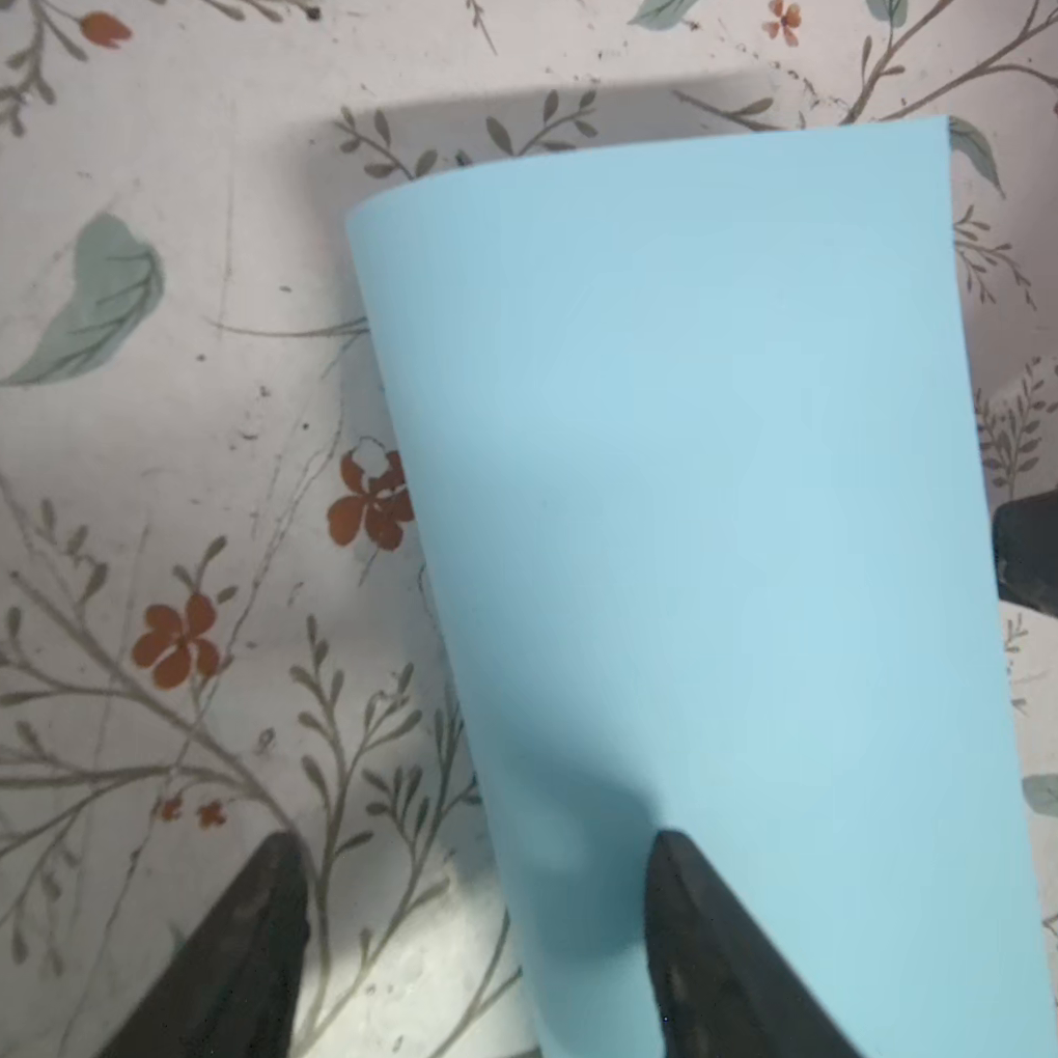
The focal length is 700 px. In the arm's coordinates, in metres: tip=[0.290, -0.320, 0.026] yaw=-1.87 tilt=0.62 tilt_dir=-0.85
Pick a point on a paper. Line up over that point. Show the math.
Paper: at (669, 326)
Spot straight below the gripper: (417, 805)
Gap right in the image ≈ 0.028 m
Gap up in the image ≈ 0.071 m
Image right, in the arm's axes = (cos(yaw), sin(yaw)) = (cos(-1.87), sin(-1.87)) = (-0.295, -0.956)
Image up, in the arm's axes = (-sin(yaw), cos(yaw)) = (0.956, -0.295)
Move = gap right × image right + gap up × image up = 0.028 × (-0.295, -0.956) + 0.071 × (0.956, -0.295) = (0.060, -0.048) m
Target = tip + move = (0.290, -0.320) + (0.060, -0.048) = (0.350, -0.368) m
Length of the move = √(0.060² + (-0.048)²) = 0.077 m
Lined up already (within 0.02 m)? 0.077 ≥ 0.02, so no
